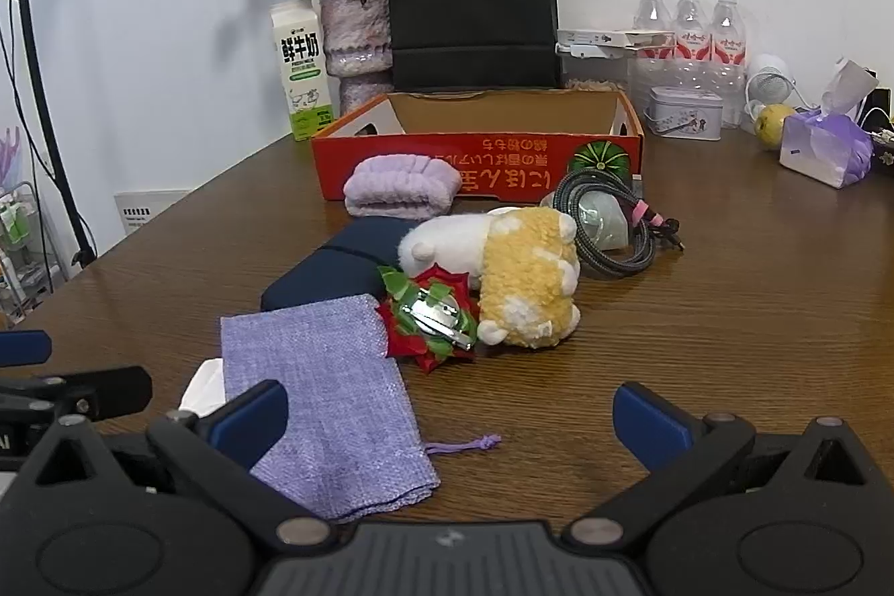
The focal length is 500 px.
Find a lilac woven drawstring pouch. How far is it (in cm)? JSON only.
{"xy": [348, 457], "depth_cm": 22.1}
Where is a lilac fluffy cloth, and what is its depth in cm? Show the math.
Position in the image: (408, 187)
Endpoints: (346, 183), (458, 189)
Apparent size = sqrt((458 - 346)**2 + (189 - 183)**2) = 112 px
Real size ~ 10.3 cm
Distance = focal length * real size / apparent size = 500 * 10.3 / 112 = 46.0 cm
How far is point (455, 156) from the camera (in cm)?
46.4
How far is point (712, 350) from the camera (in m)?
0.273
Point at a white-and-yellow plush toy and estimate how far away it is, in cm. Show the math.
Position in the image: (530, 271)
Endpoints: (481, 273), (577, 280)
Apparent size = sqrt((577 - 481)**2 + (280 - 273)**2) = 96 px
Real size ~ 5.6 cm
Distance = focal length * real size / apparent size = 500 * 5.6 / 96 = 29.2 cm
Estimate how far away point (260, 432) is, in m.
0.113
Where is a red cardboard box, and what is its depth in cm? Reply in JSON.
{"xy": [512, 144], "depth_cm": 44.5}
